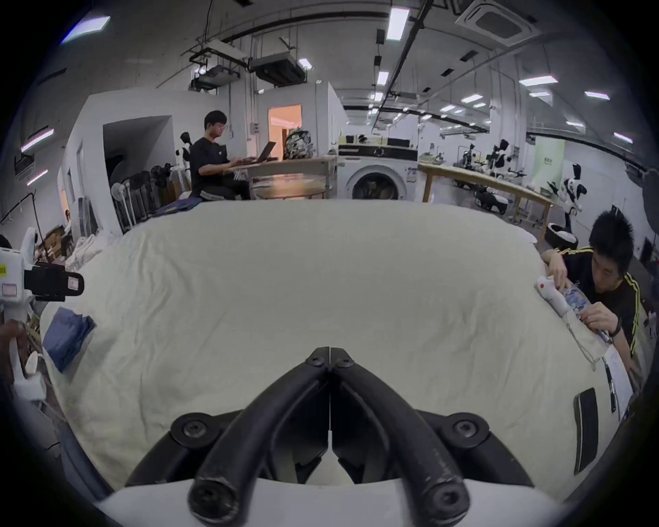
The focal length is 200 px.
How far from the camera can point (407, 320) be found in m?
0.29

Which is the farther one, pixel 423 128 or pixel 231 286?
pixel 423 128

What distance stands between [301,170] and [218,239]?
3.801 ft

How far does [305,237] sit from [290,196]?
1.19 metres

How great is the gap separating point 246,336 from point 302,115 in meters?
6.68

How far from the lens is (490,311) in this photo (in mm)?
287

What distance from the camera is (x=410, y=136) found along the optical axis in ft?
20.44

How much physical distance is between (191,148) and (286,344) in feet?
6.47

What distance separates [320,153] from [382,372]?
6.47m

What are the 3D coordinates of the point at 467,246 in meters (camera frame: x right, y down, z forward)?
(0.430, -0.053, 0.507)

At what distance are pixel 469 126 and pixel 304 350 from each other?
940.1cm

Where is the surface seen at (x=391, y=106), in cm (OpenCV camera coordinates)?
(241.8, -614.3, 579.0)

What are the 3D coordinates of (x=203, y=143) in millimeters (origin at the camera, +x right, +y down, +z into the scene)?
(-1149, -1095, 1309)

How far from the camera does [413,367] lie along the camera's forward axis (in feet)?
0.74

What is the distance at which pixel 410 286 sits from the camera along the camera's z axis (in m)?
0.36

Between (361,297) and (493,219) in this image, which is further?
(493,219)

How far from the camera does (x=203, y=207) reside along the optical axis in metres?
0.90

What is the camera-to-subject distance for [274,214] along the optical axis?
2.437 ft

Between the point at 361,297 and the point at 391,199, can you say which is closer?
the point at 361,297

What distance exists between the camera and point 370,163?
4.088 ft

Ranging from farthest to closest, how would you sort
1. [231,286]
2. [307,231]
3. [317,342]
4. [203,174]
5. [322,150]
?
[322,150] > [203,174] > [307,231] > [231,286] > [317,342]

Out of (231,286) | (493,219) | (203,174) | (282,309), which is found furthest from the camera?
(203,174)

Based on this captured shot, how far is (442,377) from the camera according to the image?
0.674 feet
